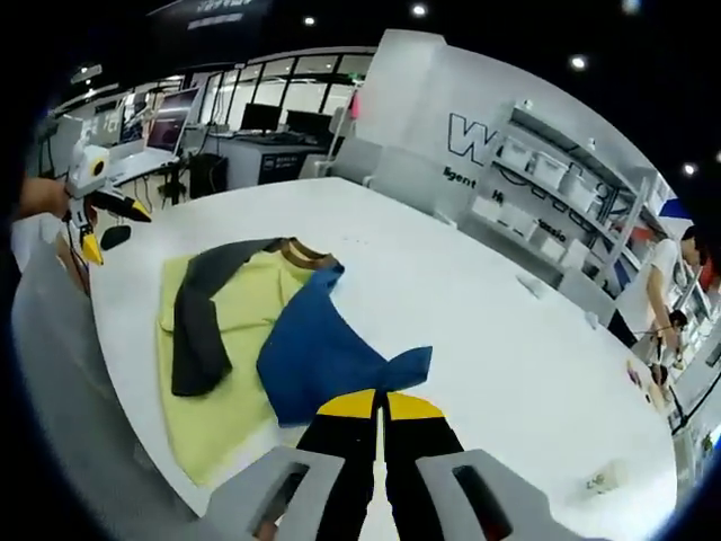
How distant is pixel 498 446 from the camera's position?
0.25m

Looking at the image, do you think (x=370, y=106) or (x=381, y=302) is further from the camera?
(x=370, y=106)

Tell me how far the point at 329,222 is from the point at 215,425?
1.988ft

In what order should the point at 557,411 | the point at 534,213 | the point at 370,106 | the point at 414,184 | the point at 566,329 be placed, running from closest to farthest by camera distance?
1. the point at 557,411
2. the point at 566,329
3. the point at 414,184
4. the point at 534,213
5. the point at 370,106

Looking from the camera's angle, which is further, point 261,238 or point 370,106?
point 370,106

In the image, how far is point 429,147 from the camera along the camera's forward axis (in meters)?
2.46

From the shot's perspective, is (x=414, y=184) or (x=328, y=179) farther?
(x=414, y=184)

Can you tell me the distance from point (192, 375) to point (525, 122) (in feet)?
9.33

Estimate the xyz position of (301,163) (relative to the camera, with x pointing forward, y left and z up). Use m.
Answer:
(2.354, 0.806, 1.318)

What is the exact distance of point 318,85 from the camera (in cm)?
309.8

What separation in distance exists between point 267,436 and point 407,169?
5.969 feet

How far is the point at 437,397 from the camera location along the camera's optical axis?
310 mm

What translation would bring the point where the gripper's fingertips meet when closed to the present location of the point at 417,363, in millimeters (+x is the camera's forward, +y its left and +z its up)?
(-3, -13, 10)

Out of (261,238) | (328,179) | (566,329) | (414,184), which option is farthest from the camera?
(414,184)

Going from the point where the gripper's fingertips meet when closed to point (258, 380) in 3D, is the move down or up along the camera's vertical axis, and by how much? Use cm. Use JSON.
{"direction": "down", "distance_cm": 6.3}

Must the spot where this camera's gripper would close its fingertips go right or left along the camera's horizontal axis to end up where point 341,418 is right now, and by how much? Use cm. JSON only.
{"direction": "left", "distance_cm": 2.3}

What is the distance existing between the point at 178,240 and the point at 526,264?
306.2cm

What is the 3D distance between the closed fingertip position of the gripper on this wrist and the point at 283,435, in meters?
0.17

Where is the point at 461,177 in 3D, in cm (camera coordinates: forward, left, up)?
(244.7, -101.9, 120.7)

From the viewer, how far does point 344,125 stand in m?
2.40

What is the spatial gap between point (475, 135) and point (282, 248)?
106.01 inches

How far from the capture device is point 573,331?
634 millimetres

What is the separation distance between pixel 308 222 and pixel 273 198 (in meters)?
0.21

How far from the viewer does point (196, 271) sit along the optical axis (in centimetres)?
30.8

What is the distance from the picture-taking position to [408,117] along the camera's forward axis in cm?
241.2

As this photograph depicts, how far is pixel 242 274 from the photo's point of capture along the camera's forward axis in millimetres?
382

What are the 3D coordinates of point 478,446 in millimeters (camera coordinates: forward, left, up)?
(249, -146, -230)
